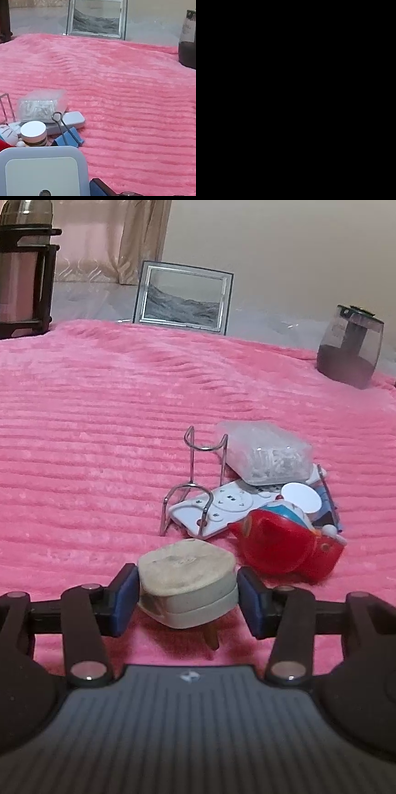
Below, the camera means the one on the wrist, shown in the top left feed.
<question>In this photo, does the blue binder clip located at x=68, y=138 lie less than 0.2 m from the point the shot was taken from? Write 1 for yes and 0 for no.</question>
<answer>0</answer>
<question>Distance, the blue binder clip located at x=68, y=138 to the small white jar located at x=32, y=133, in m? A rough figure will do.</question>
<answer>0.04 m</answer>
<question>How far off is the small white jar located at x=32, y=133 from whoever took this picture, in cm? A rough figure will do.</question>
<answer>26 cm</answer>
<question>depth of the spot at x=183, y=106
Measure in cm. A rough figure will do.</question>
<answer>38 cm</answer>
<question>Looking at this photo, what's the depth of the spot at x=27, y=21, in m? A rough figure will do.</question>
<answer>1.22 m</answer>
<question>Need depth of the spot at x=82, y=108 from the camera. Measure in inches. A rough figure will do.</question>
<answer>14 in</answer>
